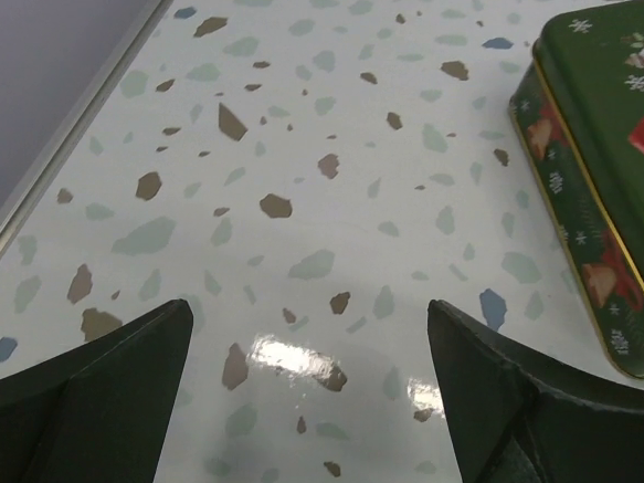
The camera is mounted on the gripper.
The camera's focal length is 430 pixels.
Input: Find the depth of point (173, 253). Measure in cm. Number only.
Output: 22.8
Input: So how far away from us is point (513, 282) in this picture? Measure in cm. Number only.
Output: 21.0
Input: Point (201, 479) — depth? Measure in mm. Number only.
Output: 181
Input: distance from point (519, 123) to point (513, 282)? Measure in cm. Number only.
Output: 9.5
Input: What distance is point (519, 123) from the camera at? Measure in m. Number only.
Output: 0.242
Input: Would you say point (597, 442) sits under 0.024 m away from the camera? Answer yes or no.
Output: no
